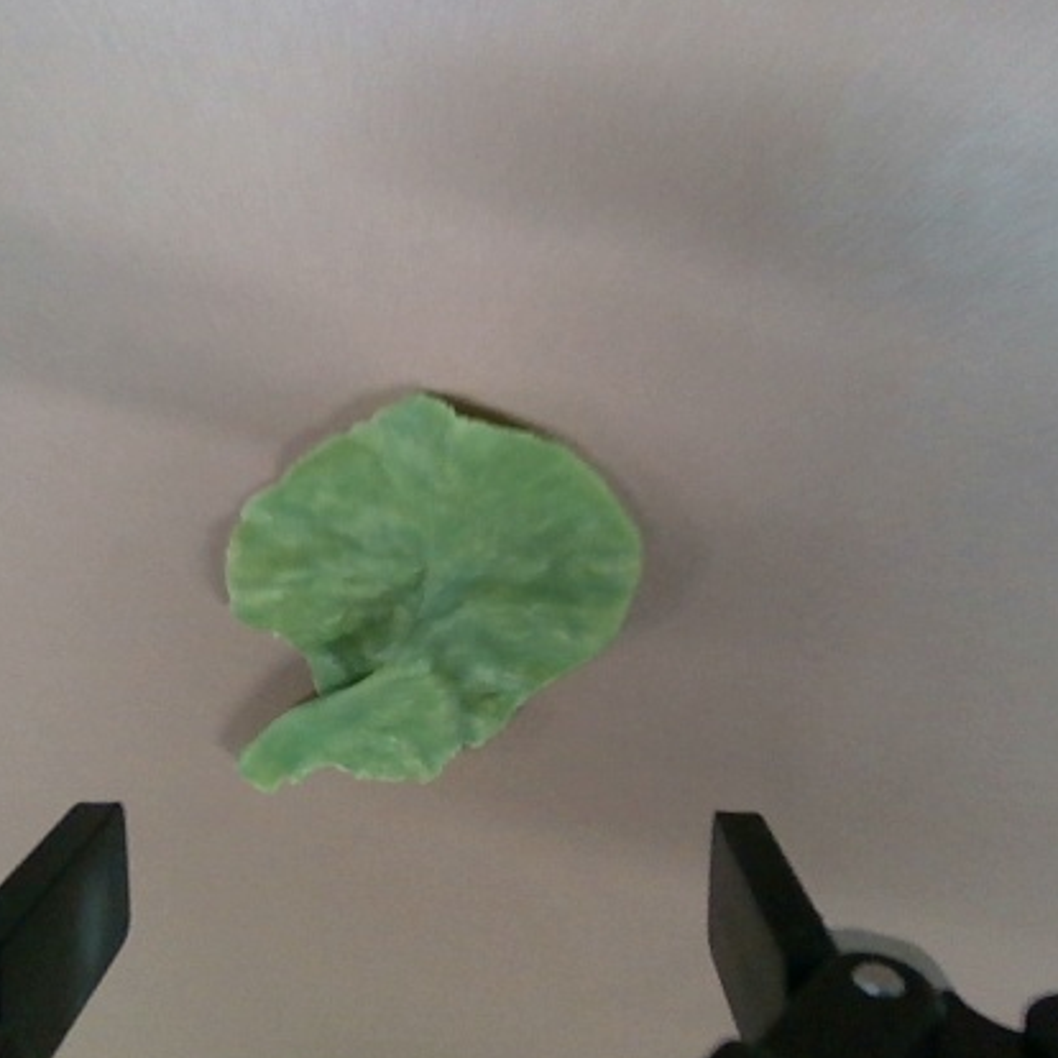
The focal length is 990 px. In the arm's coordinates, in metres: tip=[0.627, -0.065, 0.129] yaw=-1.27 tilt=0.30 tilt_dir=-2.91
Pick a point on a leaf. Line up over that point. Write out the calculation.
Leaf: at (443, 558)
Going straight down, the gripper lands at: (454, 532)
Error right in the picture: about -0.004 m
Error up in the picture: about -0.008 m
Picture right, in the arm's axes = (cos(yaw), sin(yaw)) = (cos(-1.27), sin(-1.27)) = (0.296, -0.955)
Picture up, in the arm's axes = (-sin(yaw), cos(yaw)) = (0.955, 0.296)
Move = error right * picture right + error up * picture up = -0.004 * (0.296, -0.955) + (-0.008) * (0.955, 0.296) = (-0.009, 0.001) m
New position = tip + move = (0.627, -0.065) + (-0.009, 0.001) = (0.618, -0.064) m
Length of the move = sqrt((-0.009)^2 + 0.001^2) = 0.009 m
Lined up before the move (within 0.02 m)? 0.009 < 0.02, so yes
